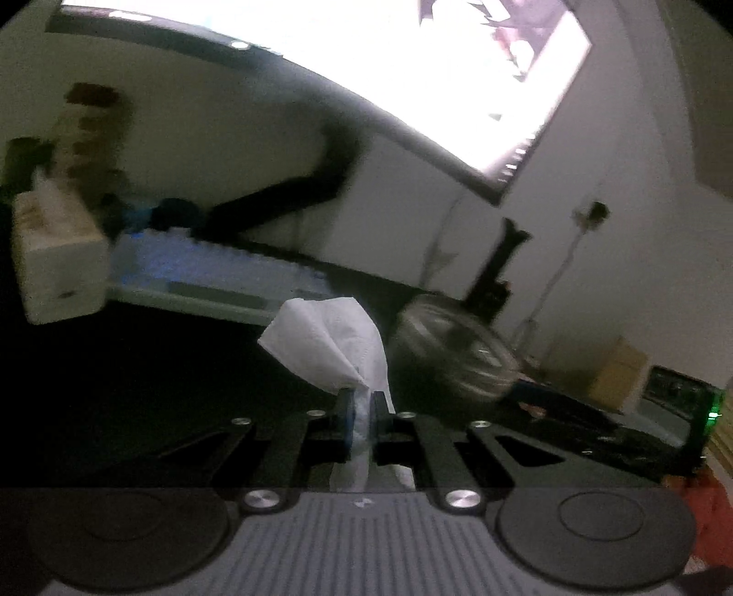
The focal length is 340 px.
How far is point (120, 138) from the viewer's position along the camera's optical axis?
382 mm

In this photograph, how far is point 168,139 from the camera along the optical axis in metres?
0.423

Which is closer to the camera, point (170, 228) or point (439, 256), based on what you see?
point (170, 228)

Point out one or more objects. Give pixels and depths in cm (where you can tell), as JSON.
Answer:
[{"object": "black desk", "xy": [138, 367], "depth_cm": 24.0}, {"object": "keyboard", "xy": [206, 284], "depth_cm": 35.3}, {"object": "white tissue box", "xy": [60, 271]}]

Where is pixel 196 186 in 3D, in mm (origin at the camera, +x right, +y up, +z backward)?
(-270, 219, -489)

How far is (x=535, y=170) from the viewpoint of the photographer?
0.773 metres

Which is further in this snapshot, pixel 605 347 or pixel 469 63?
pixel 605 347

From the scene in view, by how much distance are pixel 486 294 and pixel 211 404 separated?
651 millimetres

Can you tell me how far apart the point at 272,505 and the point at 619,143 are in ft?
4.514

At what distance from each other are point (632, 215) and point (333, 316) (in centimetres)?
152.0

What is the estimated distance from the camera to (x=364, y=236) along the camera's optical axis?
2.275ft

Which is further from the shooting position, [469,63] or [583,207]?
[583,207]

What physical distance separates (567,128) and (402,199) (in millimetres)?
583

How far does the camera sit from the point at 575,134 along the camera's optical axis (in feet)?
2.448

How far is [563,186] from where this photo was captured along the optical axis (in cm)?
84.1

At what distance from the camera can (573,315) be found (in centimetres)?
117.3

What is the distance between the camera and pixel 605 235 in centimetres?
103.3

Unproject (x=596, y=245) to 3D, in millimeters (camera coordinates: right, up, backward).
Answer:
(884, 276, -1034)
